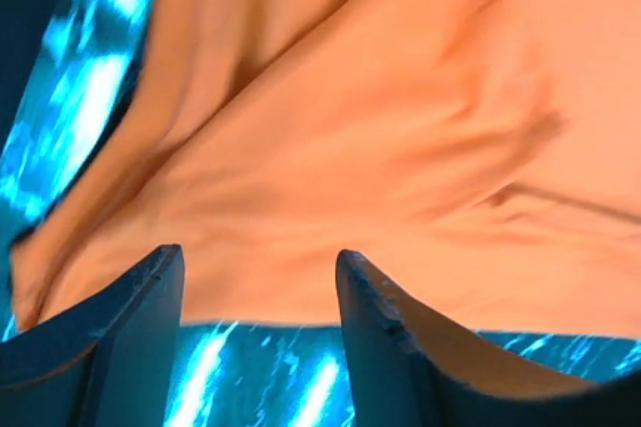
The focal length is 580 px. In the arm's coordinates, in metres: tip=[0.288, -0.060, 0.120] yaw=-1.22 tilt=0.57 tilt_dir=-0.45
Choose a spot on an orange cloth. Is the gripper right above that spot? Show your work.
Orange cloth: at (444, 49)
Going straight down, the gripper lands at: (152, 122)
Offset right in the picture ≈ 0.140 m
Offset up in the picture ≈ 0.018 m
Picture right, in the arm's axes = (cos(yaw), sin(yaw)) = (cos(-1.22), sin(-1.22)) = (0.344, -0.939)
Picture up, in the arm's axes = (-sin(yaw), cos(yaw)) = (0.939, 0.344)
Move = offset right × picture right + offset up × picture up = 0.140 × (0.344, -0.939) + 0.018 × (0.939, 0.344) = (0.065, -0.125) m
Goal = tip + move = (0.288, -0.060) + (0.065, -0.125) = (0.353, -0.185) m
Length of the move = √(0.065² + (-0.125)²) = 0.141 m
Lined up (within 0.02 m)? 0.141 ≥ 0.02, so no
